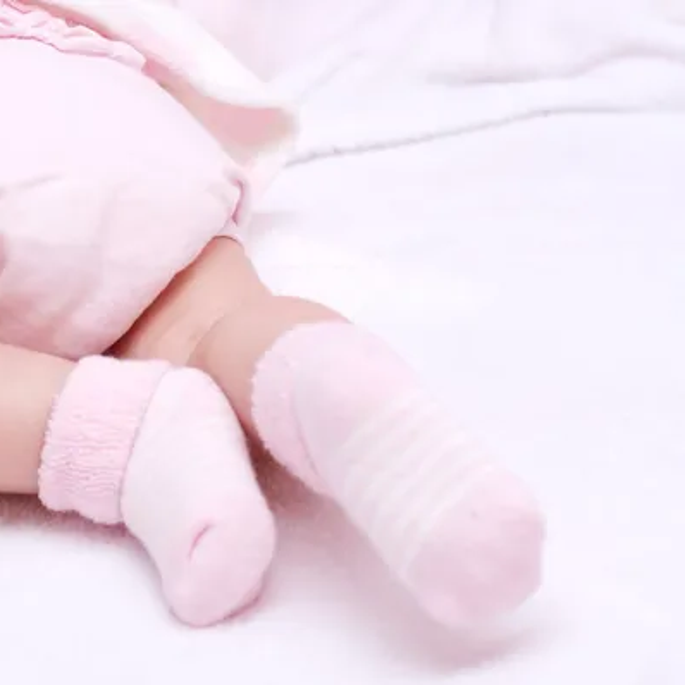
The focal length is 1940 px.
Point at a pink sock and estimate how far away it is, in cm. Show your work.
Position in the image: (398, 470)
Endpoints: (274, 343), (525, 598)
Size in pixels = √((525 - 274)² + (598 - 343)²) = 358 px
Physical size ≈ 9.5 cm
Depth = focal length × physical size / size in pixels = 1940 × 9.5 / 358 = 51.5 cm
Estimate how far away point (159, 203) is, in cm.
64.6
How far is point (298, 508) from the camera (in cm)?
57.8
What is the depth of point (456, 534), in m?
0.495
